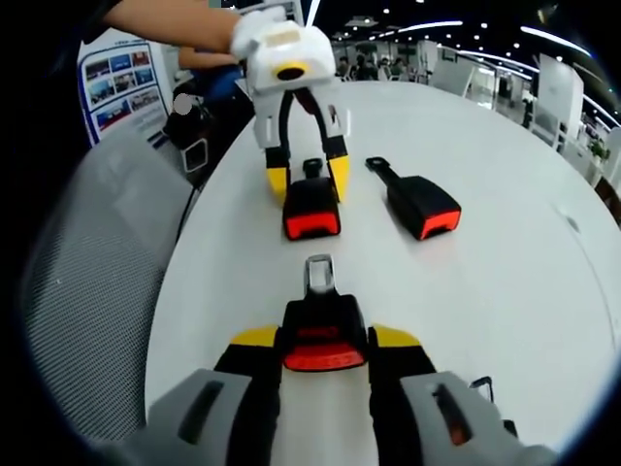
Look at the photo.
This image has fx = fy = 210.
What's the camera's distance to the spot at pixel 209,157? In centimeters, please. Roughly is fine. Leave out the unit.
148
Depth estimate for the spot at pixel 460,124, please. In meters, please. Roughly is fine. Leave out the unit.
0.39
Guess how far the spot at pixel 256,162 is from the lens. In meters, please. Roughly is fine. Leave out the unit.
0.33
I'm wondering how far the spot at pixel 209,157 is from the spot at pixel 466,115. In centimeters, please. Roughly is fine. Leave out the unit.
178
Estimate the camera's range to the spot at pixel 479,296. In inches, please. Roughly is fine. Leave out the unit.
5
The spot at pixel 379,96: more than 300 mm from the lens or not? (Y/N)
Y
